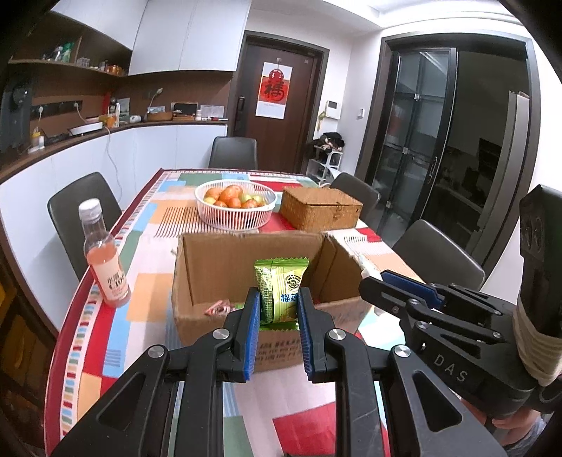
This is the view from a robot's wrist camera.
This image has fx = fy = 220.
| direct distance the surface at x=393, y=128–the green packet @ x=281, y=292 | 204.4 cm. |
| the surface at x=318, y=128 distance from viewpoint | 221.9 cm. |
| the surface at x=312, y=140 depth estimate | 228.7 cm. |
